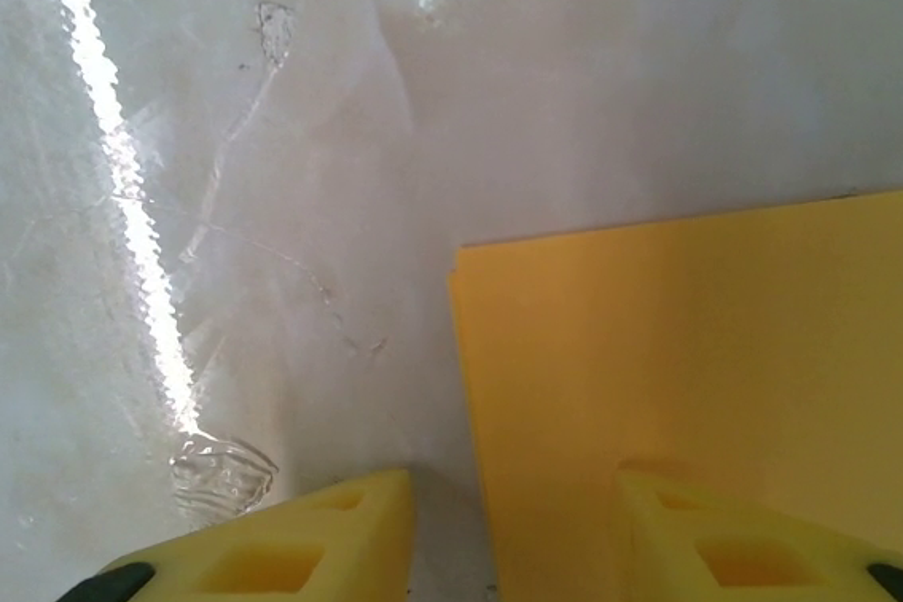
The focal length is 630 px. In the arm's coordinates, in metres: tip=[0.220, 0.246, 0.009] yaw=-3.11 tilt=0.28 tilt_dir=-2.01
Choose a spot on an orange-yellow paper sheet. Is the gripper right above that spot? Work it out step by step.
Orange-yellow paper sheet: pixel (813, 359)
Spot straight below the gripper: (513, 497)
Gap right in the picture ≈ 0.045 m
Gap up in the picture ≈ 0.021 m
Picture right, in the arm's axes = (cos(yaw), sin(yaw)) = (cos(-3.11), sin(-3.11)) = (-1.000, -0.032)
Picture up, in the arm's axes = (-sin(yaw), cos(yaw)) = (0.032, -1.000)
Move = gap right * picture right + gap up * picture up = 0.045 * (-1.000, -0.032) + 0.021 * (0.032, -1.000) = (-0.044, -0.022) m
Target = tip + move = (0.220, 0.246) + (-0.044, -0.022) = (0.176, 0.224) m
Length of the move = sqrt((-0.044)^2 + (-0.022)^2) = 0.049 m
Lined up (within 0.02 m)? 0.049 >= 0.02, so no
